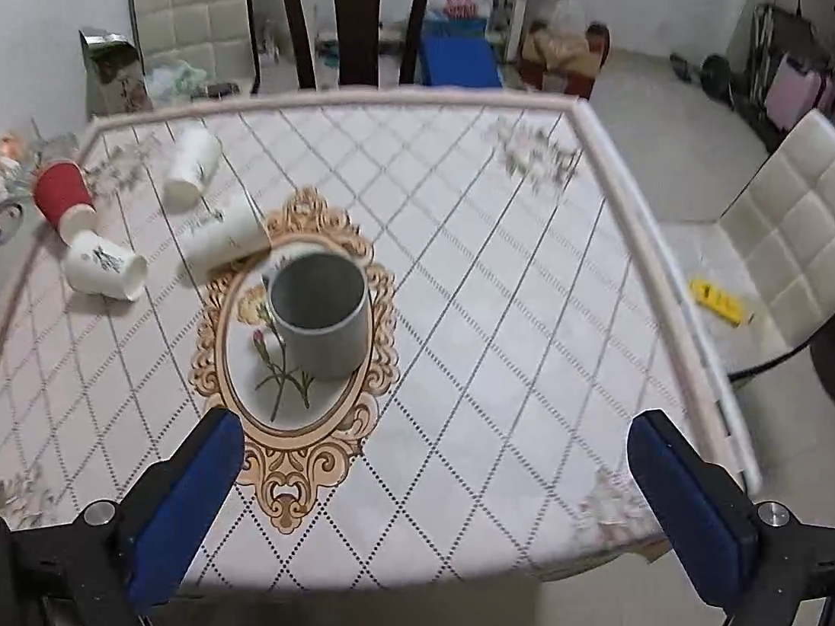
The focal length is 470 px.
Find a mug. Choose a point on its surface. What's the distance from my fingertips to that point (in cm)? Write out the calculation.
Where the fingertips would meet: at (437, 409), depth ≈ 12.9 cm
Mug: at (317, 299), depth ≈ 40.8 cm
Ahead = object depth − fingertip depth = 40.8 − 12.9 = 27.9 cm
Right of the fingertips ≈ -10.4 cm
Down from the fingertips ≈ -1.9 cm
Total distance = √(ahead² + right² + down²) = √(27.9² + (-10.4)² + (-1.9)²) = 29.8 cm
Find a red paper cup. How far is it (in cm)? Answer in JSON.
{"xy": [63, 199], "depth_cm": 45.6}
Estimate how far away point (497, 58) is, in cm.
212.3
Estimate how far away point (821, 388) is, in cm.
122.8
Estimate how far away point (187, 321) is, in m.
0.446
